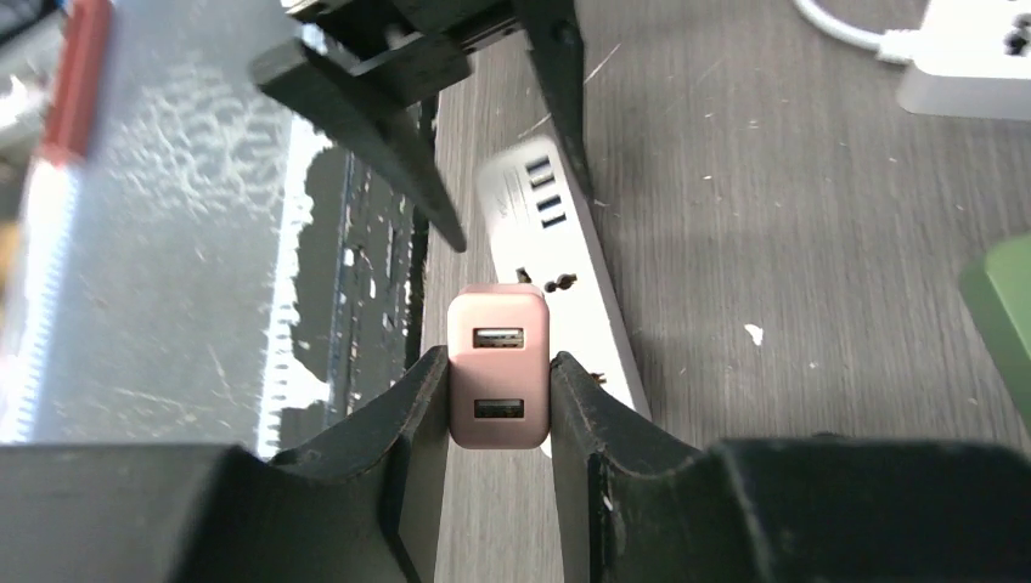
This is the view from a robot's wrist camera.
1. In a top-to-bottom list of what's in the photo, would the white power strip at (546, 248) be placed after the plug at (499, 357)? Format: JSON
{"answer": "no"}
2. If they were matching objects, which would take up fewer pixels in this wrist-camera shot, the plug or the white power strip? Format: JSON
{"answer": "the white power strip"}
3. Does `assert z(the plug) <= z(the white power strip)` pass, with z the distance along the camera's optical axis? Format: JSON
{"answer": "yes"}
